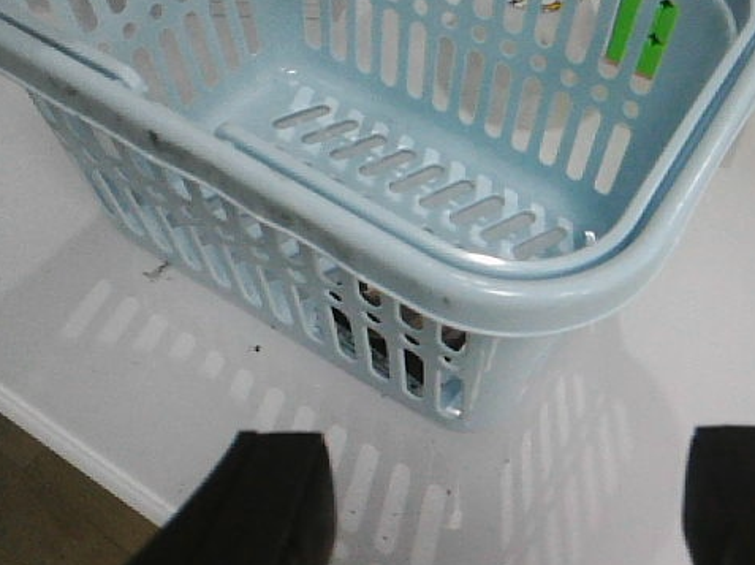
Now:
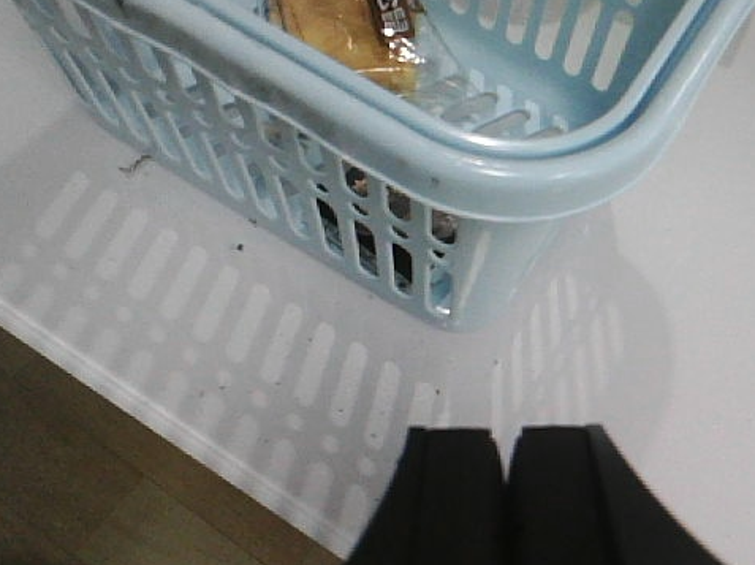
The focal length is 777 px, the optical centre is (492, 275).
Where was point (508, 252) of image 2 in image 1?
[516, 358]
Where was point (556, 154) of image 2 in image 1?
[561, 273]
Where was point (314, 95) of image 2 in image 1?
[332, 223]
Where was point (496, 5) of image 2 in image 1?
[501, 116]
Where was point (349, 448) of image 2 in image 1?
[360, 553]
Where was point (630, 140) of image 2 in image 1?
[629, 259]
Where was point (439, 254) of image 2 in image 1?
[448, 359]
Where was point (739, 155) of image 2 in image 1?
[740, 252]
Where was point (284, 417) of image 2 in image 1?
hidden
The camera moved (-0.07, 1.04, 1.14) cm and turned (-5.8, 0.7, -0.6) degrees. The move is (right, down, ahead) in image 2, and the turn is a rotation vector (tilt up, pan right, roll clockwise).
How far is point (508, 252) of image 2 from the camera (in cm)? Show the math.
In image 1: (516, 358)
Lens distortion: small
Corrected for the turn = (516, 358) rotated by (5.8, -0.7, 0.6) degrees = (506, 279)
Parallax in y = 279 − 252 = 27 px
Pixels from centre = 279 − 275 = 4 px
Depth = (focal length × move down − pixels from centre × move ahead) / parallax = (777 × 1.04 − 4 × 1.14) / 27 = (808.08 − 4.56) / 27 = 803.52 / 27 = 29.8 cm
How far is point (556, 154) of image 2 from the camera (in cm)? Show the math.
In image 1: (561, 273)
Lens distortion: small
Corrected for the turn = (561, 273) rotated by (5.8, -0.7, 0.6) degrees = (552, 195)
Parallax in y = 195 − 154 = 41 px
Pixels from centre = 195 − 275 = -80 px
Depth = (focal length × move down − pixels from centre × move ahead) / parallax = (777 × 1.04 − (-80) × 1.14) / 41 = (808.08 − (-91.2)) / 41 = 899.28 / 41 = 21.9 cm
